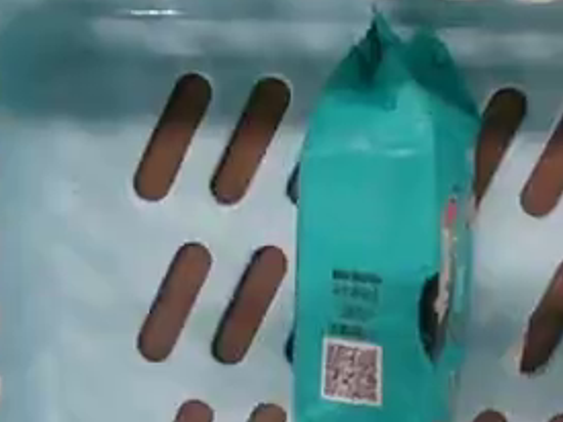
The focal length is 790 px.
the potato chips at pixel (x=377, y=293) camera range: 7.0 in
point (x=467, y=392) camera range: 8.8 in
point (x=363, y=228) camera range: 7.0 in
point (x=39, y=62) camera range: 9.0 in
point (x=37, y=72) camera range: 9.1 in
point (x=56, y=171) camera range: 9.3 in
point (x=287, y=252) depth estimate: 9.0 in
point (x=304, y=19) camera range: 8.6 in
